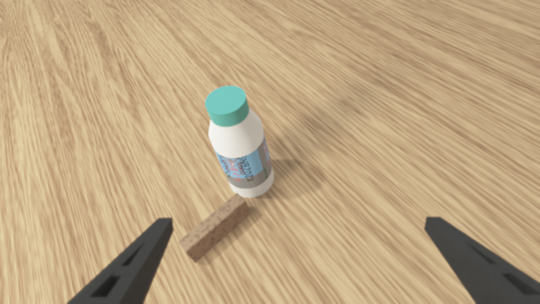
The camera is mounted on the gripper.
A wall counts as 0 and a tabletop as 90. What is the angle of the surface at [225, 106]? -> 90°.
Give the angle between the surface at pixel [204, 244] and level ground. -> 90°.
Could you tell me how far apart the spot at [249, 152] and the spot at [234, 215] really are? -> 5.7 cm.
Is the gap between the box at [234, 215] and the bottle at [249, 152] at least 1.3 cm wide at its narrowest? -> No.
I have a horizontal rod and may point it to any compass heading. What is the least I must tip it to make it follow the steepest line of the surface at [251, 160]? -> 90°.
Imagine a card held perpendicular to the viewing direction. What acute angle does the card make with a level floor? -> 40°.
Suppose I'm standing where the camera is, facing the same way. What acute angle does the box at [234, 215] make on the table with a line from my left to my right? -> 43°.
